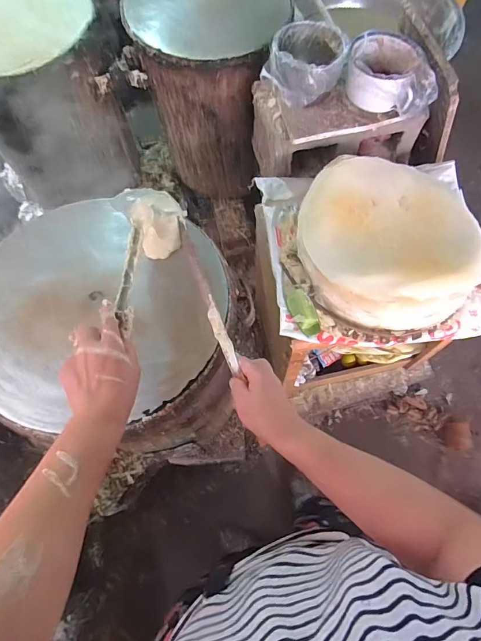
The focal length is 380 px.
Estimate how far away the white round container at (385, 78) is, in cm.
84.0
